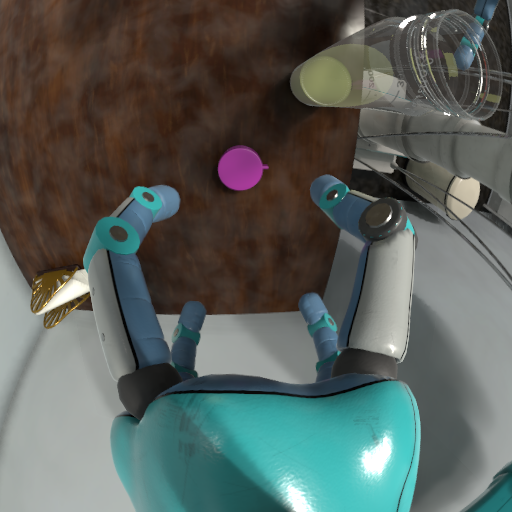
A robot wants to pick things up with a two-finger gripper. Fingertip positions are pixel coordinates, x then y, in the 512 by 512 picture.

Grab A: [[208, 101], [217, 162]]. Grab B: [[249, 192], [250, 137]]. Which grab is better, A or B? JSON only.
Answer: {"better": "B", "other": "finger_hits_object"}

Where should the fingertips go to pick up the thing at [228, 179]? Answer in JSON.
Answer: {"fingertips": [[239, 194], [241, 135]]}

